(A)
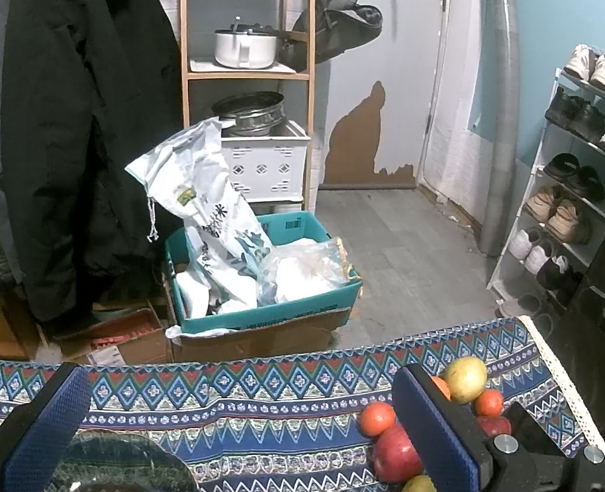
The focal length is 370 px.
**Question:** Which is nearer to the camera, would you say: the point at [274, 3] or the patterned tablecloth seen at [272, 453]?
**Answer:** The patterned tablecloth seen at [272, 453]

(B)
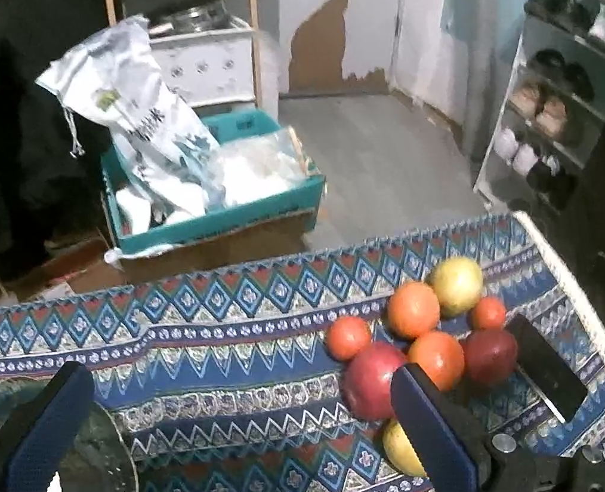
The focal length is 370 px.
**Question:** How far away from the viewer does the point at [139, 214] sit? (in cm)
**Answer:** 56.8 centimeters

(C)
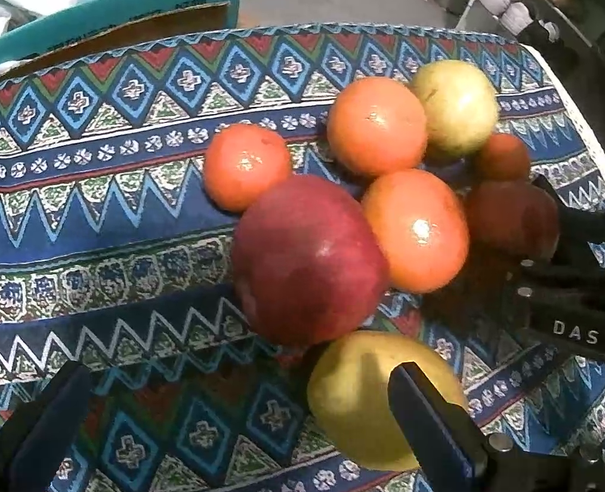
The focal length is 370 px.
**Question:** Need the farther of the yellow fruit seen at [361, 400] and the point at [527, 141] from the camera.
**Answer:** The point at [527, 141]

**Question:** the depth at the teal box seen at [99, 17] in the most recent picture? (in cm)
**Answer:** 28.2 centimeters

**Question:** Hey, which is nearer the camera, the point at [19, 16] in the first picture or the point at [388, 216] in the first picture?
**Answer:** The point at [19, 16] in the first picture

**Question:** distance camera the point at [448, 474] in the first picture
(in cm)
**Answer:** 7.3 centimeters

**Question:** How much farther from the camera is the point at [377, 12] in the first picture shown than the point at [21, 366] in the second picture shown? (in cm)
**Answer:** 43.6 centimeters

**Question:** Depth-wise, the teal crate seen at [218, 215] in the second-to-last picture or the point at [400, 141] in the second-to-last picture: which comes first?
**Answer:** The teal crate seen at [218, 215] in the second-to-last picture

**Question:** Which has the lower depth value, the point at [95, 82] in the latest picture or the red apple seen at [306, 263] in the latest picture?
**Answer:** The red apple seen at [306, 263] in the latest picture

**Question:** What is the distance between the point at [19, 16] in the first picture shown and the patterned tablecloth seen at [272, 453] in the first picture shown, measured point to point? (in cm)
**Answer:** 74.2 centimeters

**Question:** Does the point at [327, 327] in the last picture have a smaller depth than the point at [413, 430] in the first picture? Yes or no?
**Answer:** No

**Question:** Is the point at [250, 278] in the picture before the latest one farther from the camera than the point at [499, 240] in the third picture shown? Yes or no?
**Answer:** Yes

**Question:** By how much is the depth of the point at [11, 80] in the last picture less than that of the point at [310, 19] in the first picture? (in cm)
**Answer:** 55.4 centimeters

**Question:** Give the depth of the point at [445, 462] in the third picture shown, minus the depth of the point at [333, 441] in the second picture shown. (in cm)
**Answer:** -24.6 centimeters

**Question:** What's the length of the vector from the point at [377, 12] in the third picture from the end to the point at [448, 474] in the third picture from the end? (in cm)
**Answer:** 93.6 centimeters

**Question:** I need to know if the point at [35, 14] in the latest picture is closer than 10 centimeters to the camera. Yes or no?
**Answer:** No

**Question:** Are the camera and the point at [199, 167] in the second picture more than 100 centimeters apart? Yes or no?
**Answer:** No

